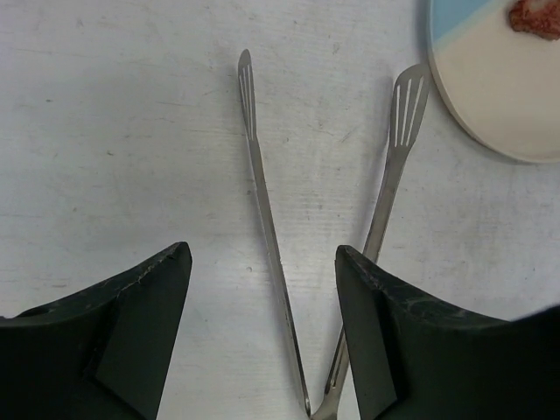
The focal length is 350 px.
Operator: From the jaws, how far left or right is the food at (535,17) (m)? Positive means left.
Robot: -0.196
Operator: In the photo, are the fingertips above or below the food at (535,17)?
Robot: below
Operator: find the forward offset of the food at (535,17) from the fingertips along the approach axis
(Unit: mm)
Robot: 189
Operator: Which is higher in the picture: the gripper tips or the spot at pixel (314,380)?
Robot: the gripper tips
